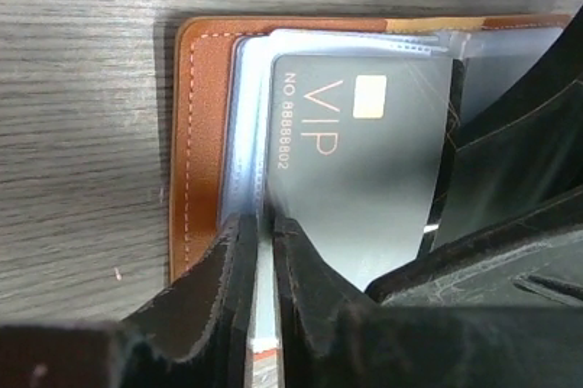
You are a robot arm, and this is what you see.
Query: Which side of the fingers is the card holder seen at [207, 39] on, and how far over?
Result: Left by 12 millimetres.
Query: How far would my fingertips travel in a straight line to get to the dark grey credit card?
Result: 38 millimetres.
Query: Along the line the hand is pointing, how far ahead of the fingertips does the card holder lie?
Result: 23 millimetres.
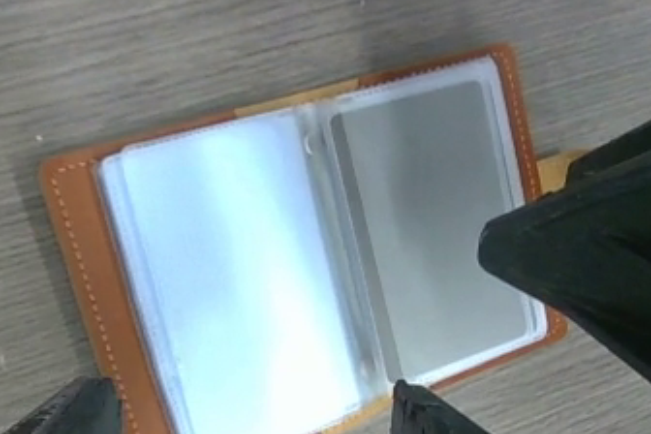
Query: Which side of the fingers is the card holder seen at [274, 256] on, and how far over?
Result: Right by 5 millimetres.
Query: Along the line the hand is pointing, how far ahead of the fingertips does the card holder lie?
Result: 74 millimetres.
